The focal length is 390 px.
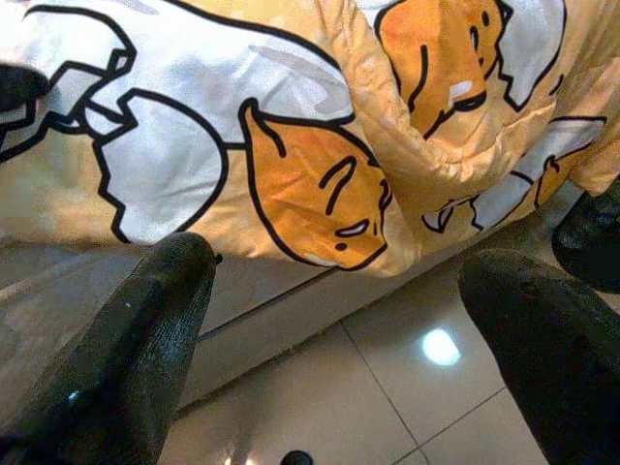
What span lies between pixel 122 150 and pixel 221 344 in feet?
1.120

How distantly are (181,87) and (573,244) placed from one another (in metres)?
0.870

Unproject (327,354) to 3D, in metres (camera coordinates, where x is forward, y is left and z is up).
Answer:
(0.763, -0.039, -0.238)

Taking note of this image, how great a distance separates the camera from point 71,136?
0.866 feet

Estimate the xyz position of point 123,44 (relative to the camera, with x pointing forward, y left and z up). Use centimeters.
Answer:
(26.7, 12.5, 12.7)

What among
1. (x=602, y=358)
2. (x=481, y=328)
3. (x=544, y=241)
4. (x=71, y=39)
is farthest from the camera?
(x=544, y=241)

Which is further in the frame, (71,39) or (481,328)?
(71,39)

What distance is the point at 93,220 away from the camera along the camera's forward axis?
0.277 meters

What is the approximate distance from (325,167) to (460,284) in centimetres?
21.0

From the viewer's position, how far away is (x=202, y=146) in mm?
288

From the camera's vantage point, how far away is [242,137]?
291 millimetres

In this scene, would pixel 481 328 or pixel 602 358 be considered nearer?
pixel 602 358

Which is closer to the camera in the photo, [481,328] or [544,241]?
[481,328]

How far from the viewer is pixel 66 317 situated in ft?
1.129

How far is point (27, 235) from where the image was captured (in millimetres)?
267

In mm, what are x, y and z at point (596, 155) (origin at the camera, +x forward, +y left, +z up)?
(581, -428, 113)

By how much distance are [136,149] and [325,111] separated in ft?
0.450

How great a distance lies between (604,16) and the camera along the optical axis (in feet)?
1.362

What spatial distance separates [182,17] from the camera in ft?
0.885

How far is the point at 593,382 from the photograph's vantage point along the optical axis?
63 mm

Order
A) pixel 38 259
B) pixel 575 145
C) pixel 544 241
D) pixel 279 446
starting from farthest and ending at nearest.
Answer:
pixel 544 241 > pixel 279 446 > pixel 575 145 > pixel 38 259

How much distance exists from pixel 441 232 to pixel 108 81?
0.430 metres

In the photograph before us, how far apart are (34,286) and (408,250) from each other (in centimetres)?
32.3
